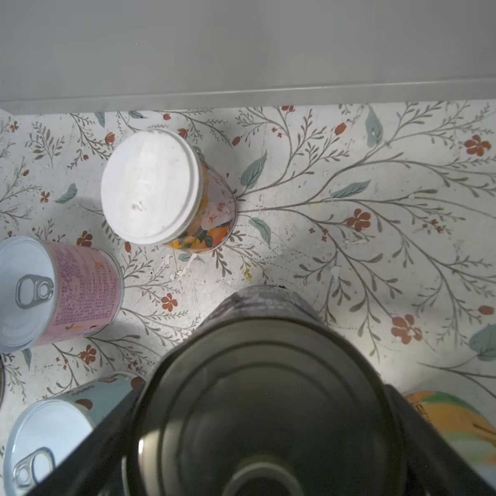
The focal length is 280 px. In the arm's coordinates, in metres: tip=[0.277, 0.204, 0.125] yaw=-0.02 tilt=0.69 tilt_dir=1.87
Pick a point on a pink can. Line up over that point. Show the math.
Pink can: at (50, 288)
Going straight down, the gripper lands at: (263, 400)
Error right in the picture ~ -0.161 m
Error up in the picture ~ 0.038 m
Picture right, in the arm's axes = (cos(yaw), sin(yaw)) = (cos(-0.02), sin(-0.02)) = (1.000, -0.020)
Picture up, in the arm's axes = (-sin(yaw), cos(yaw)) = (0.020, 1.000)
Move = error right * picture right + error up * picture up = -0.161 * (1.000, -0.020) + 0.038 * (0.020, 1.000) = (-0.160, 0.041) m
Goal = tip + move = (0.277, 0.204) + (-0.160, 0.041) = (0.117, 0.245) m
Length of the move = sqrt((-0.160)**2 + 0.041**2) = 0.165 m
Lined up before moving (within 0.02 m)? 0.165 >= 0.02, so no
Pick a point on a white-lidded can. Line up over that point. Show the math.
White-lidded can: at (55, 424)
Going straight down, the gripper lands at: (263, 400)
Error right in the picture ~ -0.146 m
Error up in the picture ~ -0.041 m
Picture right, in the arm's axes = (cos(yaw), sin(yaw)) = (cos(-0.02), sin(-0.02)) = (1.000, -0.020)
Picture up, in the arm's axes = (-sin(yaw), cos(yaw)) = (0.020, 1.000)
Move = error right * picture right + error up * picture up = -0.146 * (1.000, -0.020) + (-0.041) * (0.020, 1.000) = (-0.147, -0.038) m
Goal = tip + move = (0.277, 0.204) + (-0.147, -0.038) = (0.130, 0.166) m
Length of the move = sqrt((-0.147)**2 + (-0.038)**2) = 0.152 m
Lined up before moving (within 0.02 m)? 0.152 >= 0.02, so no
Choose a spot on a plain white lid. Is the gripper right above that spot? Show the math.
Plain white lid: at (152, 190)
Going straight down, the gripper lands at: (263, 400)
Error right in the picture ~ -0.075 m
Error up in the picture ~ 0.089 m
Picture right, in the arm's axes = (cos(yaw), sin(yaw)) = (cos(-0.02), sin(-0.02)) = (1.000, -0.020)
Picture up, in the arm's axes = (-sin(yaw), cos(yaw)) = (0.020, 1.000)
Move = error right * picture right + error up * picture up = -0.075 * (1.000, -0.020) + 0.089 * (0.020, 1.000) = (-0.073, 0.090) m
Goal = tip + move = (0.277, 0.204) + (-0.073, 0.090) = (0.204, 0.294) m
Length of the move = sqrt((-0.073)**2 + 0.090**2) = 0.116 m
Lined up (within 0.02 m)? 0.116 >= 0.02, so no
